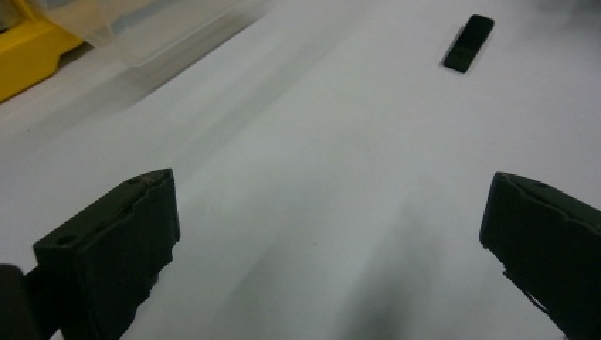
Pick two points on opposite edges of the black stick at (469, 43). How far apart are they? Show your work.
Physical span ≈ 1.6 cm
Opposite edges: (458, 36), (478, 49)
Span in the image = √((478 - 458)² + (49 - 36)²) = 24 px
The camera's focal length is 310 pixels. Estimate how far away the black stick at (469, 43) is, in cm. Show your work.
Distance from the camera = focal length · physical span / span in the image = 310 · 1.6 / 24 = 20.7 cm
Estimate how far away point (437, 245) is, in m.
0.135
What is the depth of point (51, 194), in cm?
14.2
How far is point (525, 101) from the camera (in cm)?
19.1
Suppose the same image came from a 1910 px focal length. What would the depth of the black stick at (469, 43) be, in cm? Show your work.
Distance from the camera = focal length · physical span / span in the image = 1910 · 1.6 / 24 = 127.3 cm
